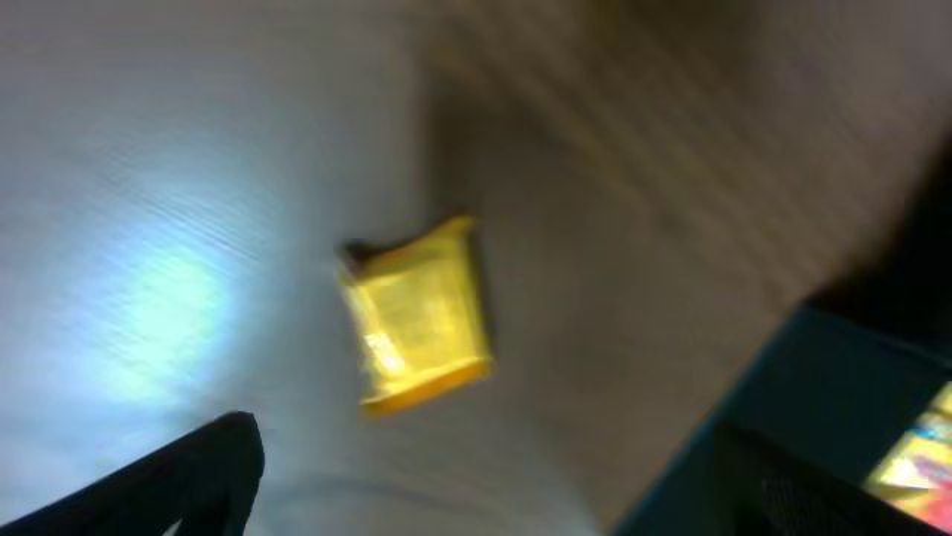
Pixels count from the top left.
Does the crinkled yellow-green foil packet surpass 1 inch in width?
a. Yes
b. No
a. Yes
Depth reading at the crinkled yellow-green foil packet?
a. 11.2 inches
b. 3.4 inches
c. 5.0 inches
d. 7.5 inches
d. 7.5 inches
